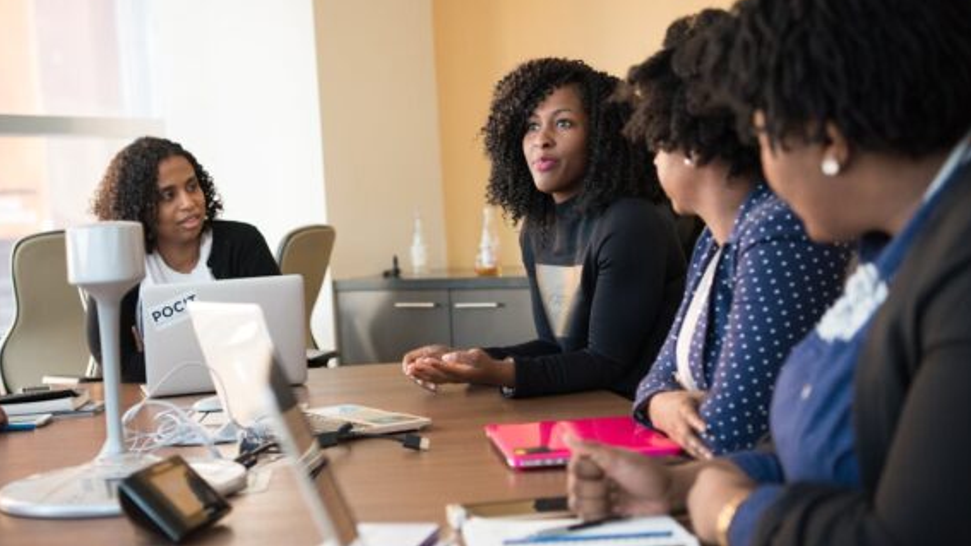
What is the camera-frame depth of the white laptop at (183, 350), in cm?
229.1
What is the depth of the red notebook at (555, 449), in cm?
167.2
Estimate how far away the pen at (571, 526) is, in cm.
122.3
